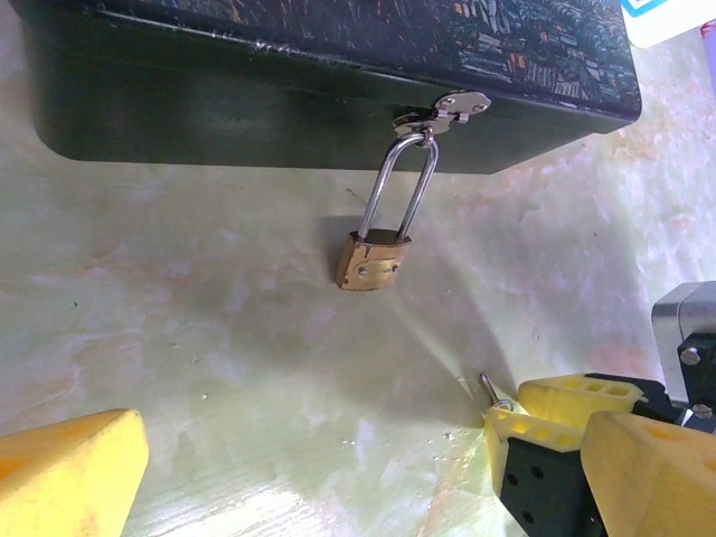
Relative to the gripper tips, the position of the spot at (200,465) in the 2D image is lower.
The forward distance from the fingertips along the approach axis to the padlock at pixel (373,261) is 10 cm.
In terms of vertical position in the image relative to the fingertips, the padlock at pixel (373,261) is further up.
